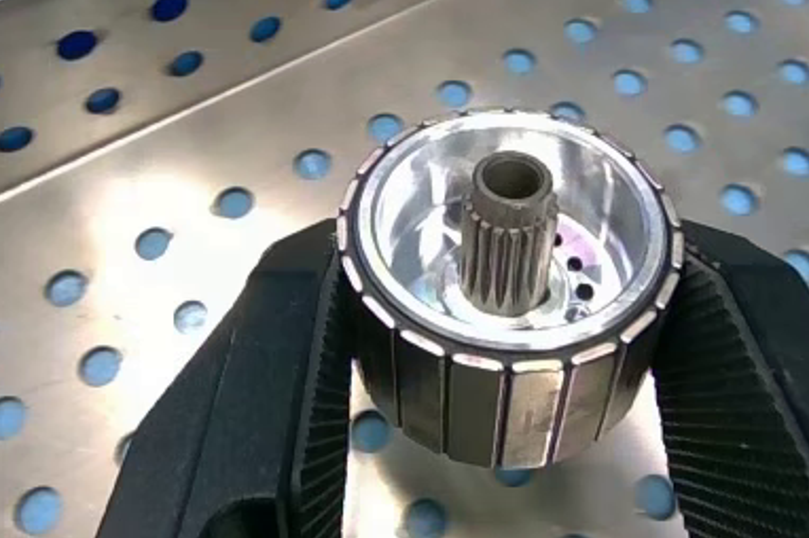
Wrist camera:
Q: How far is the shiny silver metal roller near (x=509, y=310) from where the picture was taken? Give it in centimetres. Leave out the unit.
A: 8.6
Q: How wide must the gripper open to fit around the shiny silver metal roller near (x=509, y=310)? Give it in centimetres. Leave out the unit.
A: 3.1
